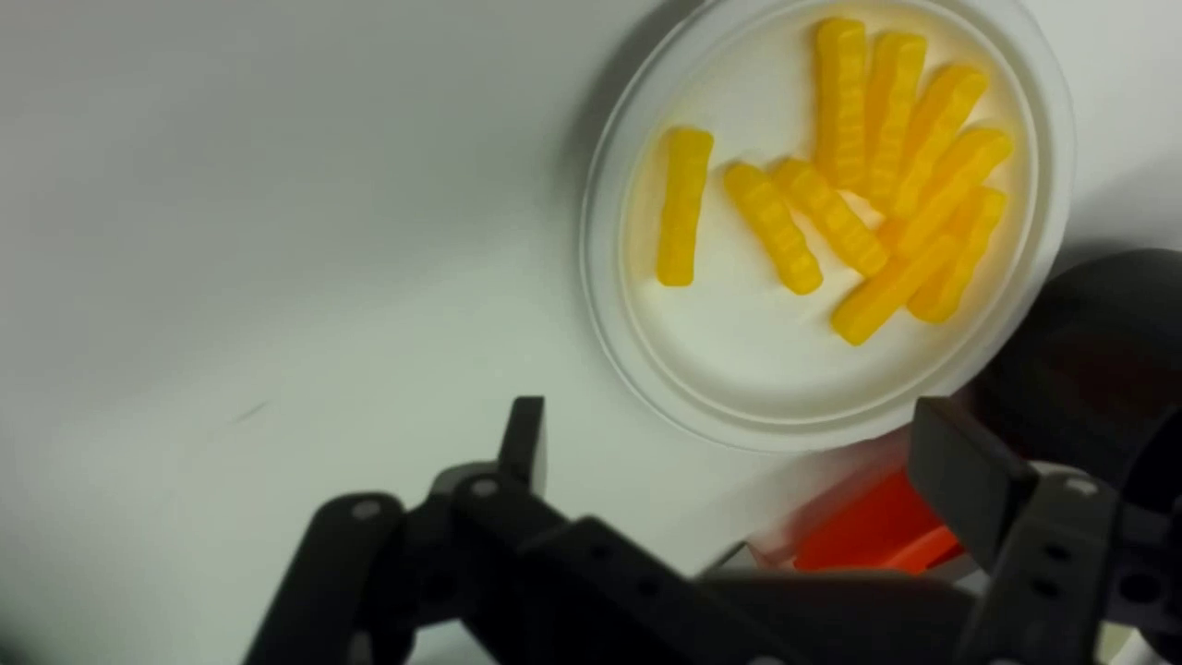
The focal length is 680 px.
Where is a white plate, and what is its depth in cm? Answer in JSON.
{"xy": [728, 354], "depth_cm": 27.2}
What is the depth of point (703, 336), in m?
0.266
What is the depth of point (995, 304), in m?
0.267
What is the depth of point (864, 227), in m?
0.243
